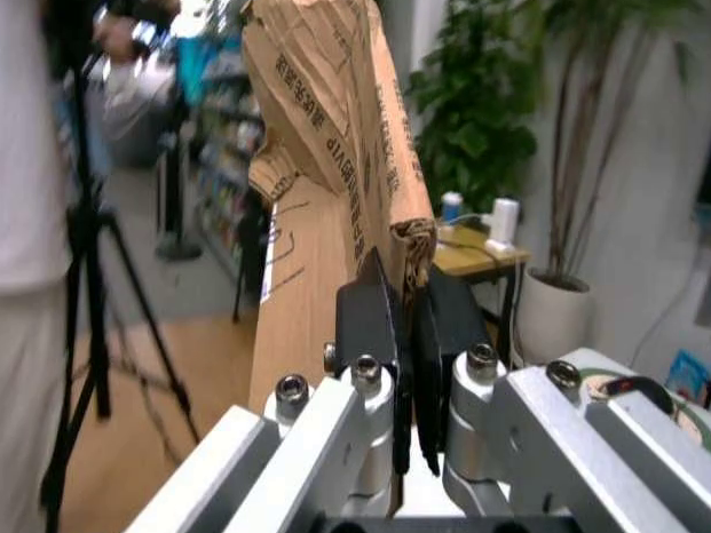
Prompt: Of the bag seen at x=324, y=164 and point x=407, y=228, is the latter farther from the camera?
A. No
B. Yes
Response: A

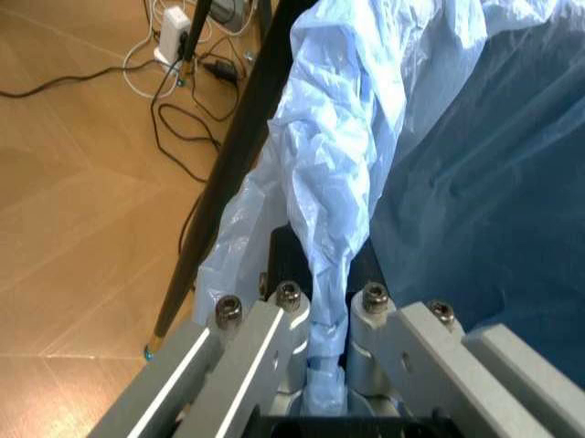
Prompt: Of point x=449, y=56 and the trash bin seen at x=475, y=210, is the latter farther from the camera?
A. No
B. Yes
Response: B

